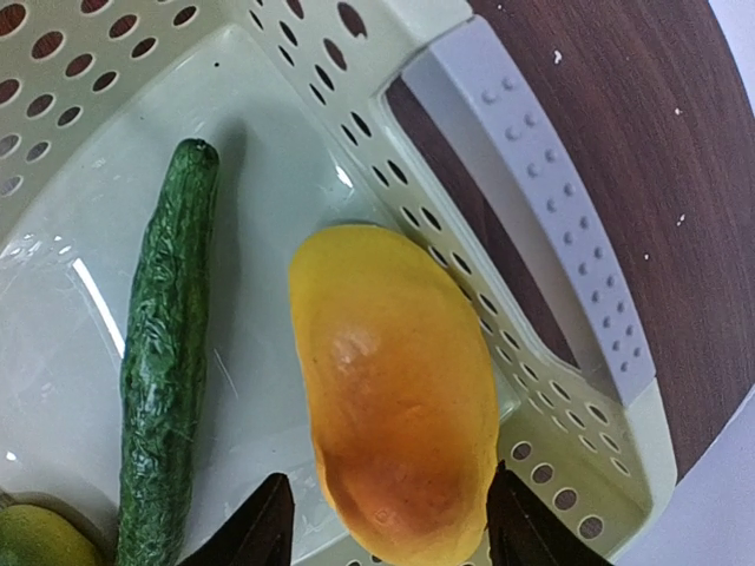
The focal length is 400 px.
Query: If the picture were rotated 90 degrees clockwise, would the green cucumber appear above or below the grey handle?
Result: Above.
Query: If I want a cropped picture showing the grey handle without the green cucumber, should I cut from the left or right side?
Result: Left.
